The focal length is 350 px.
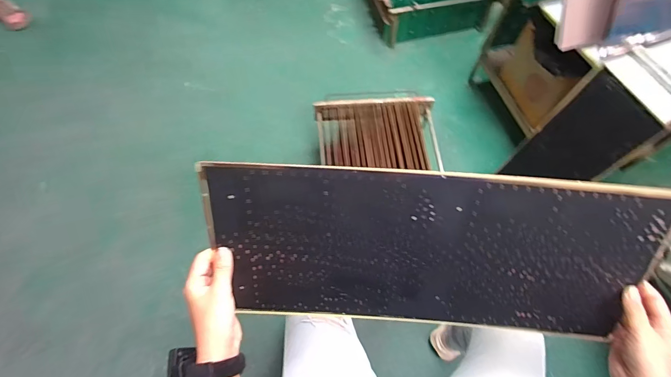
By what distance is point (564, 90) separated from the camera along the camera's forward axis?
98.7 cm

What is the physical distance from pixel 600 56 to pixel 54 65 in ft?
6.41

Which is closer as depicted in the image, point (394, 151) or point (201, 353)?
point (201, 353)

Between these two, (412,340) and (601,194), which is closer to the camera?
(601,194)

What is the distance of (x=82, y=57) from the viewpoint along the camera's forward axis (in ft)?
5.22

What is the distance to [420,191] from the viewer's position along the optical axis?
1.302 feet

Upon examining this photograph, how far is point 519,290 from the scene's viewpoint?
442mm

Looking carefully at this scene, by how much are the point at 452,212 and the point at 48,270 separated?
1.39 metres

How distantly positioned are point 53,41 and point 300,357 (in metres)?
1.80

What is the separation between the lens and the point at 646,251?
394mm

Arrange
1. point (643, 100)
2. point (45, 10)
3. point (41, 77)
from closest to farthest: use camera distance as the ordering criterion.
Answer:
point (643, 100), point (41, 77), point (45, 10)

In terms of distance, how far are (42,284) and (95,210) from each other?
0.943 feet

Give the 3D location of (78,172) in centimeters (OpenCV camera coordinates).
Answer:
(-94.0, -5.5, 133.0)

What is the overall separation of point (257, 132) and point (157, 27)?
2.661ft

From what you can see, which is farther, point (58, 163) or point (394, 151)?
point (58, 163)

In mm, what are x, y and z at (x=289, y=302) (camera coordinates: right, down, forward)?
(-63, 159, 481)

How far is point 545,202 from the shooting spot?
0.39 m

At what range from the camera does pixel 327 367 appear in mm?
583

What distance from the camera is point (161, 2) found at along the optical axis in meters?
1.80

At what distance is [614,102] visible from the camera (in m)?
0.85

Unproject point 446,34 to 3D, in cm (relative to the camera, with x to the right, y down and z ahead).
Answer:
(49.1, -67.3, 154.4)

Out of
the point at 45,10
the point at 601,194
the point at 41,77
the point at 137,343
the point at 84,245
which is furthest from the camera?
the point at 45,10

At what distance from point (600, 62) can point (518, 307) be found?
0.73m
